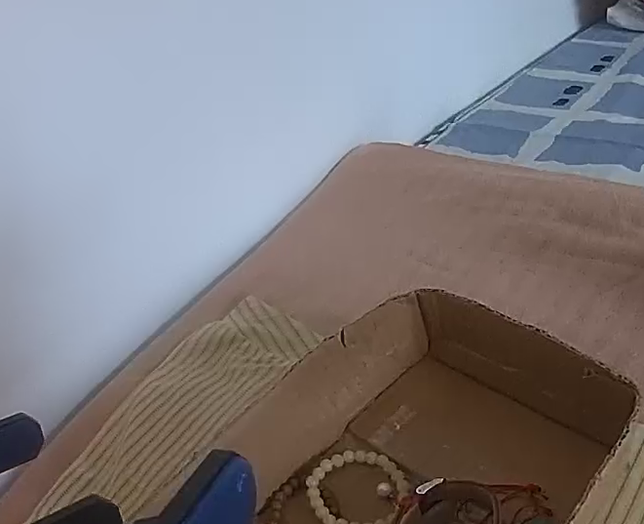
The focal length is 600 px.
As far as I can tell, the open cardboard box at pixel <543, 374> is 321 millimeters from the camera.
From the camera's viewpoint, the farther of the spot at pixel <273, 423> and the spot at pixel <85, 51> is the spot at pixel <85, 51>.
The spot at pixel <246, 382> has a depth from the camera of 434 millimeters.
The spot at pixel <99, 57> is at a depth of 442 millimeters.
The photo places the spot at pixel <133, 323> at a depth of 523 millimeters.
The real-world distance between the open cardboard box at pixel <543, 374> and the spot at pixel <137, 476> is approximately 283 millimeters.
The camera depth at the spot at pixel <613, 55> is 870 millimeters.
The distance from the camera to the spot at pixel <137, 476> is 392 millimeters.
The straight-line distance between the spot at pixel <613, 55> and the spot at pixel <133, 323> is 831 millimeters.
